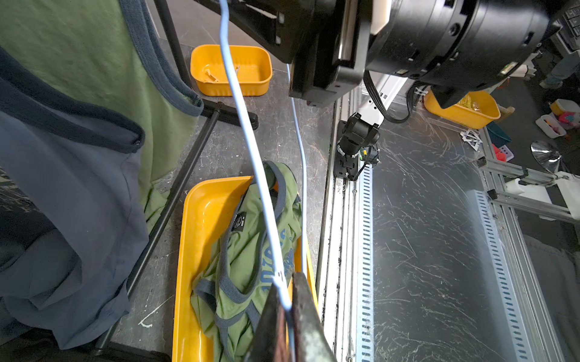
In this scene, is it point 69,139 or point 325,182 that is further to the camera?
point 325,182

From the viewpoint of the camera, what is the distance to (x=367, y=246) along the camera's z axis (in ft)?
1.68

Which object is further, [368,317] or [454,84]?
[368,317]

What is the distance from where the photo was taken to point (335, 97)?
12.1 cm

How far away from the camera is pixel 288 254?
1.337 feet

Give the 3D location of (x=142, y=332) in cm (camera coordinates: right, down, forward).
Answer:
(-27.5, 27.9, 37.9)

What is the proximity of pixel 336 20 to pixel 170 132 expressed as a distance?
297 millimetres

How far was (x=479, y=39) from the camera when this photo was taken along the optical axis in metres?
0.11

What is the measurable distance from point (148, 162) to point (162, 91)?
12.7 centimetres

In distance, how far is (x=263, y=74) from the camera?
703mm

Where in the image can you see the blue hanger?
(259, 188)

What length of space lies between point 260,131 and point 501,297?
0.75 m

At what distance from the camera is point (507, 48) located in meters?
0.12

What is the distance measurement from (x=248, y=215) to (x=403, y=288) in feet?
1.30

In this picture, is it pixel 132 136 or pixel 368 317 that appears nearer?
pixel 132 136

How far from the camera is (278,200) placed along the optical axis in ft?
1.29

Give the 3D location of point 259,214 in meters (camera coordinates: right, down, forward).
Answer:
(-0.063, 0.081, 0.422)

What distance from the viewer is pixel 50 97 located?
0.17 meters
